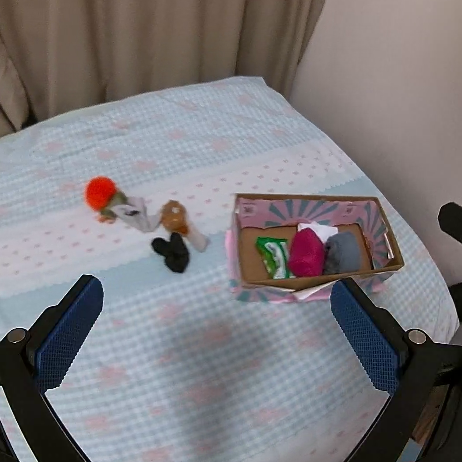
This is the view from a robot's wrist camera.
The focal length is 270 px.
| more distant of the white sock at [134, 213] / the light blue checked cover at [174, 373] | white sock |
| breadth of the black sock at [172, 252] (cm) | 7.2 |
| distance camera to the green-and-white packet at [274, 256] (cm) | 48.3 |
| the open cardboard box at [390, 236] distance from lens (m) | 0.456 |
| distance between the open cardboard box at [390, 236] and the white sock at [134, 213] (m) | 0.519 |
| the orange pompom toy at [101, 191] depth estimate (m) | 0.539 |
